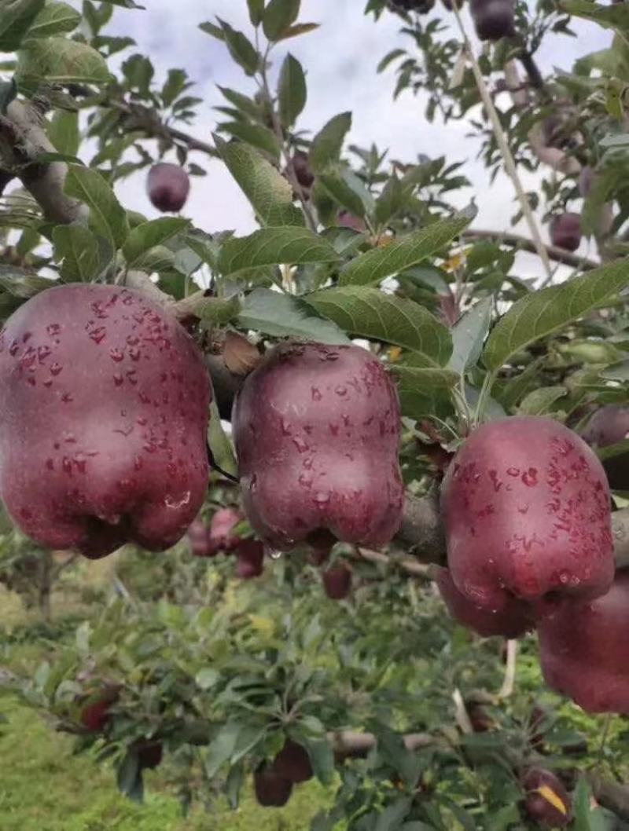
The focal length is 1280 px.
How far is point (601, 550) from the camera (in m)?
0.587
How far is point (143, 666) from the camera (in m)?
1.074
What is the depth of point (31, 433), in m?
0.551
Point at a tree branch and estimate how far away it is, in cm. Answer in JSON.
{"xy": [531, 247], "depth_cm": 129.7}
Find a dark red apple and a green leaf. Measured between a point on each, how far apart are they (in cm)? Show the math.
Dark red apple: at (319, 446), depth: about 57.1 cm
Green leaf: at (385, 319), depth: about 58.8 cm
Offset in the image plane: about 6.6 cm
Depth offset = 58.8 - 57.1 = 1.7 cm
Distance = sqrt(offset in the image plane^2 + depth offset^2) = sqrt(6.6^2 + 1.7^2) = 6.8 cm
